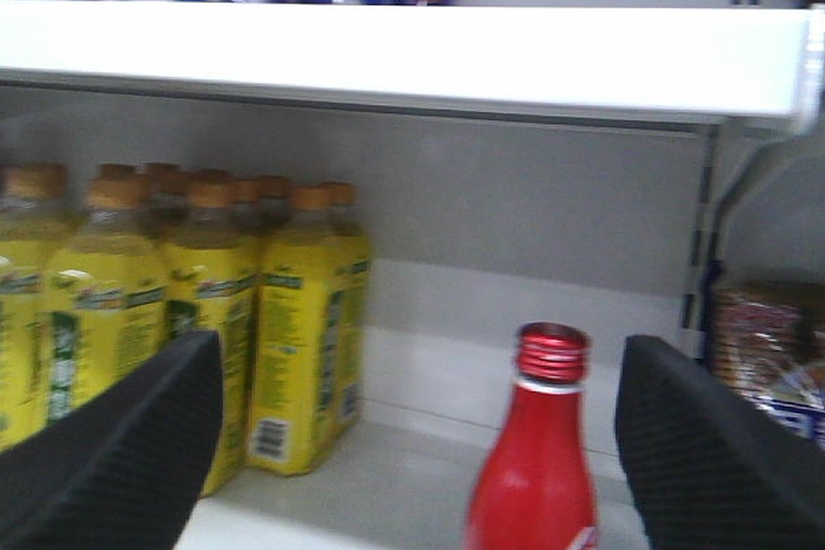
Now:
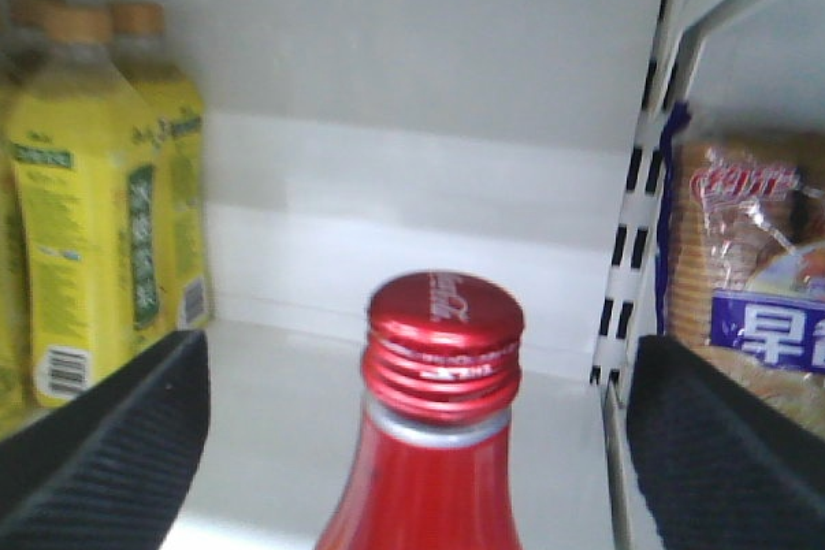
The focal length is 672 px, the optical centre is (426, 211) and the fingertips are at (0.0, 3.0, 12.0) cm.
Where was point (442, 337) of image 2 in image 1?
[552, 341]
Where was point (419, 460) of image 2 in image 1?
[538, 398]
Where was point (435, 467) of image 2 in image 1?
[546, 403]
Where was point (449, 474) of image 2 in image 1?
[552, 407]
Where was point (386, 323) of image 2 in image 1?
[528, 336]
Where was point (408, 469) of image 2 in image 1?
[533, 403]
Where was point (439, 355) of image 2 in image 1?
[551, 348]
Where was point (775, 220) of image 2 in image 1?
[784, 346]
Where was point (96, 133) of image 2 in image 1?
[317, 266]
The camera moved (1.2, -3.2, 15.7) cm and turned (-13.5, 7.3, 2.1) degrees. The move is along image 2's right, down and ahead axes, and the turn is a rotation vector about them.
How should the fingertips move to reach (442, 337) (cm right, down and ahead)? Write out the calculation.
Match in image 1: (552, 341)
Lens distortion: small
Corrected for the turn = (552, 341) rotated by (13.5, -7.3, -2.1) degrees = (465, 177)
Disparity in y = 177 - 337 = -160 px
Pixels from centre = 177 - 211 = -34 px
Depth = (focal length × move down - pixels from centre × move ahead) / disparity = (672 × (-3.2) - (-34) × 15.7) / (-160) = (-2150.4 - (-533.8)) / (-160) = -1616.6 / (-160) = 10.1 cm
Right of the camera = (x - centre x) × depth / focal length = (442 - 426) × 10.1 / 672 = 0.2 cm
Down from the camera = (y - centre y) × depth / focal length = (337 - 211) × 10.1 / 672 = 1.9 cm
Offset = (right, down, depth) - fingertips = (0.2, 1.9, 10.1) - (0.0, 3.0, 12.0) = (0.2, -1.1, -1.9) cm
Between the fingers? maybe
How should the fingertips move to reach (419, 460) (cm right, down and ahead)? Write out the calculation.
Match in image 1: (538, 398)
Lens distortion: small
Corrected for the turn = (538, 398) rotated by (13.5, -7.3, -2.1) degrees = (452, 231)
Disparity in y = 231 - 460 = -229 px
Pixels from centre = 231 - 211 = 20 px
Depth = (focal length × move down - pixels from centre × move ahead) / disparity = (672 × (-3.2) - 20 × 15.7) / (-229) = (-2150.4 - 314) / (-229) = -2464.4 / (-229) = 10.8 cm
Right of the camera = (x - centre x) × depth / focal length = (419 - 426) × 10.8 / 672 = -0.1 cm
Down from the camera = (y - centre y) × depth / focal length = (460 - 211) × 10.8 / 672 = 4.0 cm
Offset = (right, down, depth) - fingertips = (-0.1, 4.0, 10.8) - (0.0, 3.0, 12.0) = (-0.1, 1.0, -1.2) cm
Between the fingers? yes
